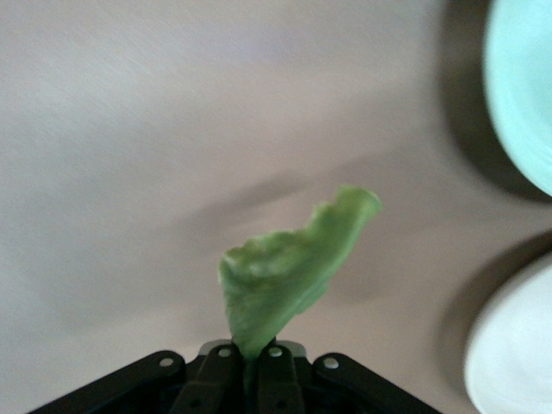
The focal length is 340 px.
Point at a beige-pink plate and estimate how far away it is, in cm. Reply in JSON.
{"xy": [517, 353], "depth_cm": 25.3}
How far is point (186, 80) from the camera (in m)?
0.177
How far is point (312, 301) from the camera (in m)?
0.128
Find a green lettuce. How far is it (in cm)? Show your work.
Pixel: (290, 272)
Endpoints: (242, 246), (317, 299)
Apparent size = √((317 - 242)² + (299 - 246)²) = 92 px
Actual size ≈ 3.5 cm
Depth = focal length · actual size / apparent size = 340 · 3.5 / 92 = 12.9 cm
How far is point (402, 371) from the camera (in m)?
0.271
